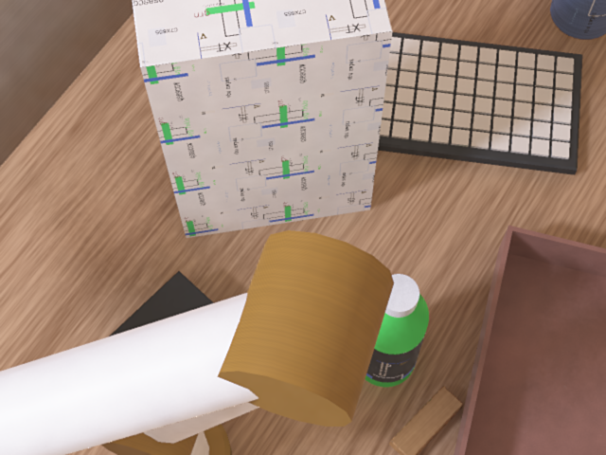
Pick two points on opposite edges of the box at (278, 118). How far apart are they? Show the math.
Actual size ≈ 18.1 cm
Endpoints: (154, 118), (381, 118)
Size in pixels = 381 - 154 = 227 px
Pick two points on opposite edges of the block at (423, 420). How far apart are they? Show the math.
Actual size ≈ 2.3 cm
Endpoints: (416, 414), (436, 433)
Size in pixels = sqrt((436 - 416)^2 + (433 - 414)^2) = 28 px
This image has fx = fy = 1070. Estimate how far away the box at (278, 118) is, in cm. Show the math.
Depth = focal length * actual size / size in pixels = 1070 * 18.1 / 227 = 85.3 cm
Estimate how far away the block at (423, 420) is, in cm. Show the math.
Depth = focal length * actual size / size in pixels = 1070 * 2.3 / 28 = 87.9 cm
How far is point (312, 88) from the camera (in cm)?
79.1
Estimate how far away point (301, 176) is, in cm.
92.1
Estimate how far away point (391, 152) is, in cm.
103.2
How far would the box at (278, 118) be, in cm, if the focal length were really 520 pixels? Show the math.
Depth = focal length * actual size / size in pixels = 520 * 18.1 / 227 = 41.5 cm
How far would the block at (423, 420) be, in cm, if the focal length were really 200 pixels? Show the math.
Depth = focal length * actual size / size in pixels = 200 * 2.3 / 28 = 16.4 cm
